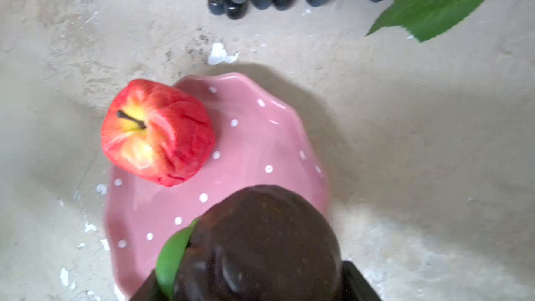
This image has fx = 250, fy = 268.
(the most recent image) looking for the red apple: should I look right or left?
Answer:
left
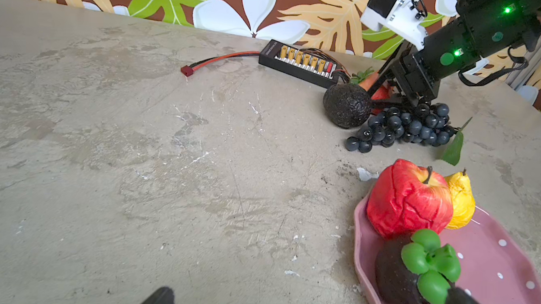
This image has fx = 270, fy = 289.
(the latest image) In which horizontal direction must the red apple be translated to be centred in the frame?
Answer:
left
